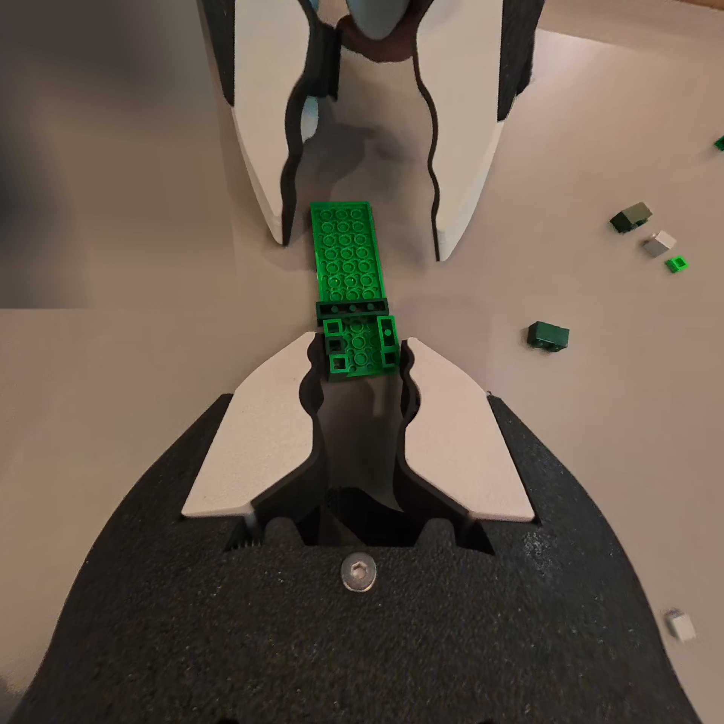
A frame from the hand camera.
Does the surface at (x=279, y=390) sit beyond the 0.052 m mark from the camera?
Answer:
Yes
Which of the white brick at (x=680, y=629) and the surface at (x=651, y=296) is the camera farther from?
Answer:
The surface at (x=651, y=296)
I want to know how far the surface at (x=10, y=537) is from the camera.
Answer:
0.121 m
